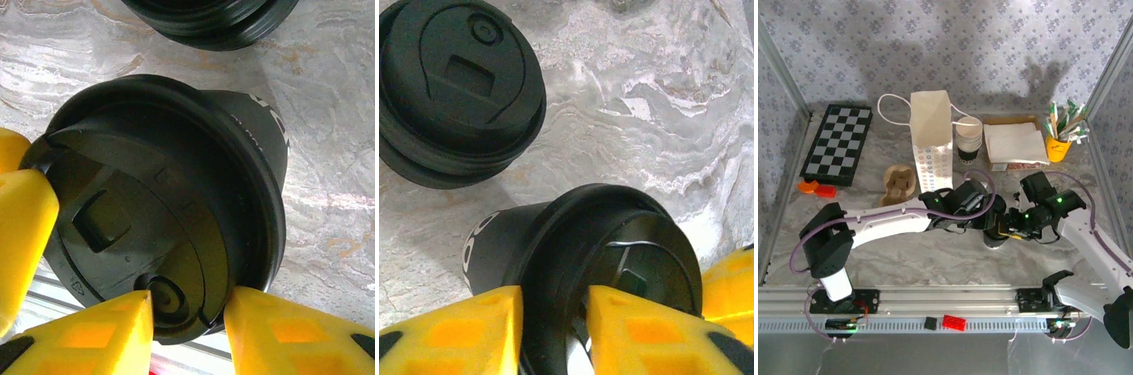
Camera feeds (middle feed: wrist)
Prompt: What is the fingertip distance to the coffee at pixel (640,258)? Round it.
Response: about 4 centimeters

